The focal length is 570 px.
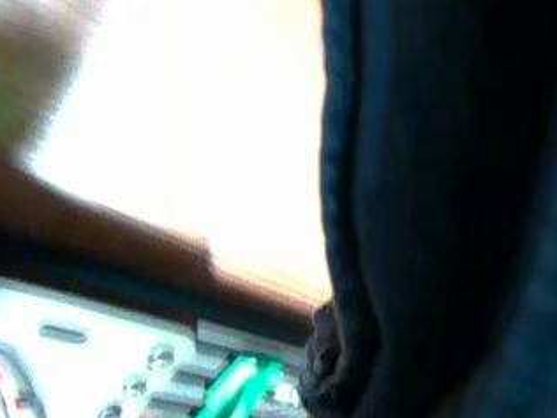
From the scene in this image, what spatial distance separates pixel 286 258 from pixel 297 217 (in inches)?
0.91

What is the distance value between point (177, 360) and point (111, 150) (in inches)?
3.31

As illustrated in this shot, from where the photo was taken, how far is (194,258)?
24.1cm

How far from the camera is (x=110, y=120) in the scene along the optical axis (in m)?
0.20

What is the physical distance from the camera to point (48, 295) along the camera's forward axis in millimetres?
204

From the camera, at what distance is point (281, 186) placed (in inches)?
8.74

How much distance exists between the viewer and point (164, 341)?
22.5cm

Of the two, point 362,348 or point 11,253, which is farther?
point 11,253

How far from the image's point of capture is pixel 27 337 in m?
0.20

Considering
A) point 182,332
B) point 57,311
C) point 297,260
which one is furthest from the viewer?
point 297,260

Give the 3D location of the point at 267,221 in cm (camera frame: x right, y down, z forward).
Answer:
(-0.4, 0.5, 23.3)

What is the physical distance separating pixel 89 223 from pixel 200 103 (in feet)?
0.21

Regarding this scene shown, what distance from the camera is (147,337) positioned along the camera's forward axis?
221 mm

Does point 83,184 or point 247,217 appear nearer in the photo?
point 83,184

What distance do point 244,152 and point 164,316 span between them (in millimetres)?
68

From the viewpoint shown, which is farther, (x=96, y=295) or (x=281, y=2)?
(x=96, y=295)

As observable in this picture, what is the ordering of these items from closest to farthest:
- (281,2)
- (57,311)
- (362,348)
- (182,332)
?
(362,348), (281,2), (57,311), (182,332)

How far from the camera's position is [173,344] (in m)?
0.23

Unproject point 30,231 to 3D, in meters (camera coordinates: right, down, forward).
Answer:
(-0.084, 0.007, 0.221)

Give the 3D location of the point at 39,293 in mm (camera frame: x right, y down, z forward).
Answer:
(-74, 27, 203)

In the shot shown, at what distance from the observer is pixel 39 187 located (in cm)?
20.8

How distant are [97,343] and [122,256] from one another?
0.04 m
